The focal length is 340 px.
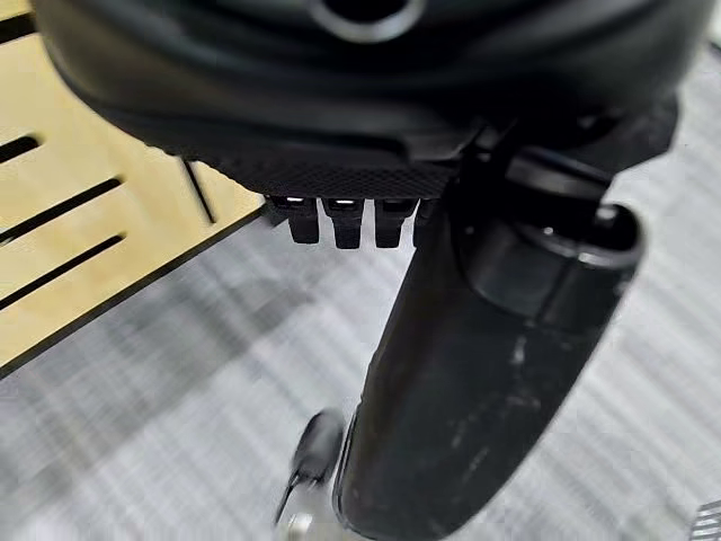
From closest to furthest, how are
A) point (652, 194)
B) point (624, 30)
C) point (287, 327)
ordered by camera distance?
point (624, 30) < point (287, 327) < point (652, 194)

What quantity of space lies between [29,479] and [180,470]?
0.740 ft

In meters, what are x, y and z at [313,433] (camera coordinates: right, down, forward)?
(-0.108, 0.258, 0.581)

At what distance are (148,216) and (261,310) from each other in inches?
10.08

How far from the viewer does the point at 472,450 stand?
0.248 ft

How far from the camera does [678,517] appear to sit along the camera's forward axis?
605 mm

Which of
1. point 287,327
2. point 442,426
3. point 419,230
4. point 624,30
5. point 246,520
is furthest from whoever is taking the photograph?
point 287,327

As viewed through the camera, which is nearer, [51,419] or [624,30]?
[624,30]

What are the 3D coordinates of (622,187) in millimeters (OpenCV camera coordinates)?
(704, -271, 982)

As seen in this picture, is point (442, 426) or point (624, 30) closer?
point (624, 30)

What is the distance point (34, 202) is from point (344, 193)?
1.446 feet

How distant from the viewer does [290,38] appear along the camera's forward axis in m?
0.040

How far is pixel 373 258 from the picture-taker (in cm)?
74.6

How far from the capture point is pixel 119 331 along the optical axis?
613mm

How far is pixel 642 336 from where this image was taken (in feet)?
2.513

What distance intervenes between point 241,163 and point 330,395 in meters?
0.600

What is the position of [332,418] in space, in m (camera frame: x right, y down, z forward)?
(-0.078, 0.239, 0.596)

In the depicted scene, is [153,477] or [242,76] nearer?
[242,76]

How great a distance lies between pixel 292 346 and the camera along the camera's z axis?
2.104 ft

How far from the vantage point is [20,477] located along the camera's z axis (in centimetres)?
51.1

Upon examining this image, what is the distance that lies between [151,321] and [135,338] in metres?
0.037

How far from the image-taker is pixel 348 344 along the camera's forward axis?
0.659 meters

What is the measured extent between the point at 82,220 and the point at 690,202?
1.416 m
